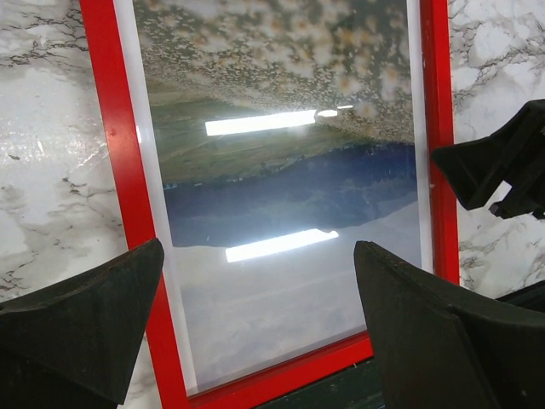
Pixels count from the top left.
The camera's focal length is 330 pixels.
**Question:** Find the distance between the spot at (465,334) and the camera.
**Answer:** 69 millimetres

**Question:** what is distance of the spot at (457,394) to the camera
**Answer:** 73 millimetres

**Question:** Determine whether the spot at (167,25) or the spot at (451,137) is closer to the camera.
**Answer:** the spot at (167,25)

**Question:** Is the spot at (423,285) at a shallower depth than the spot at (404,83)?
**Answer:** yes

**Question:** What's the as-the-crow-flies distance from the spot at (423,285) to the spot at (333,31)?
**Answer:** 285 millimetres

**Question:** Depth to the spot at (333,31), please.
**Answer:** 308 millimetres

